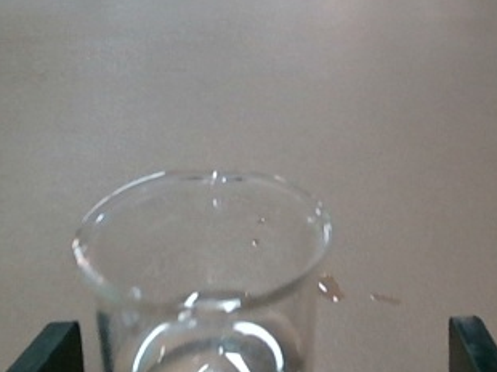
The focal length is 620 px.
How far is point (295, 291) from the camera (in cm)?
19.3
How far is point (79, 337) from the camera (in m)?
0.15
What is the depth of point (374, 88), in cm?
36.7
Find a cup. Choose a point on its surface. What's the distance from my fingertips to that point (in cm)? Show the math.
Where the fingertips would meet: at (268, 326), depth ≈ 16.4 cm
Cup: at (201, 262), depth ≈ 20.7 cm
Ahead = object depth − fingertip depth = 20.7 − 16.4 = 4.3 cm
Right of the fingertips ≈ -2.5 cm
Down from the fingertips ≈ -0.6 cm
Straight-line distance = √(ahead² + right² + down²) = √(4.3² + (-2.5)² + (-0.6)²) = 5.0 cm
